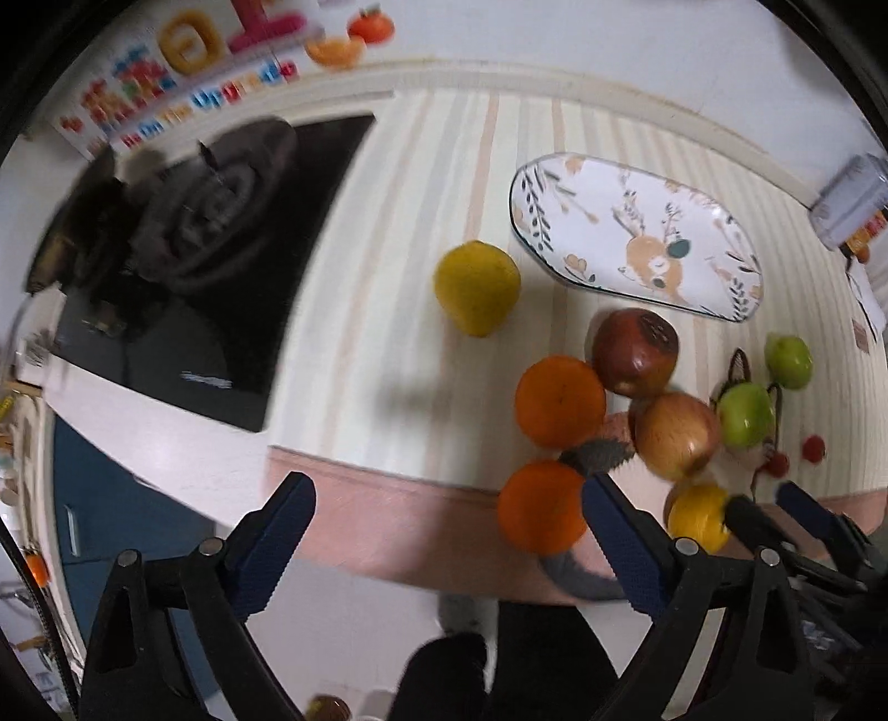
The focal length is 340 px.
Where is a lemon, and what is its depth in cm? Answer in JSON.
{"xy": [476, 279], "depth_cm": 21.5}
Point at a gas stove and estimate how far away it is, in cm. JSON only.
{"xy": [177, 311], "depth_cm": 29.7}
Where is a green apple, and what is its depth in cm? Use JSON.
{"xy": [738, 401], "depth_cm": 20.0}
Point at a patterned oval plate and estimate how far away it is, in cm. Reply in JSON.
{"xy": [609, 226], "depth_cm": 27.5}
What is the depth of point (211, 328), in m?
0.29
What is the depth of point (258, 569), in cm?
6.5
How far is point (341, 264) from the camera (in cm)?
29.3
